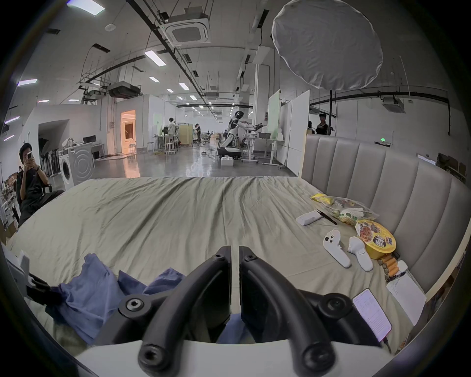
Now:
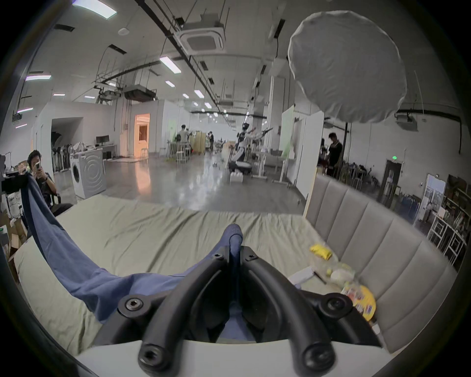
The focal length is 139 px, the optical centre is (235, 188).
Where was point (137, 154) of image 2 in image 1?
[124, 151]
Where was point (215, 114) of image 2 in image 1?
[200, 106]
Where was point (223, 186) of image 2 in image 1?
[214, 170]
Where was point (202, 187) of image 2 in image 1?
[192, 173]
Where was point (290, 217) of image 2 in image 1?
[285, 178]
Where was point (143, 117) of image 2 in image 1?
[129, 115]
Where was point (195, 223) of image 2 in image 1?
[191, 185]
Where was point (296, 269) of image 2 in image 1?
[302, 212]
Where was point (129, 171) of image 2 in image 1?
[118, 167]
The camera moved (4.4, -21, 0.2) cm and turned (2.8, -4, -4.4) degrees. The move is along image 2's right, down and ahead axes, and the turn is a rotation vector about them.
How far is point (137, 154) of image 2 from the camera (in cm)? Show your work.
In image 1: (124, 151)
Lens distortion: too large to triangulate
Estimated depth ≈ 598.2 cm
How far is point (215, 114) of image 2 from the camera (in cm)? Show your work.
In image 1: (200, 106)
Lens distortion: too large to triangulate
Estimated depth ≈ 658.8 cm
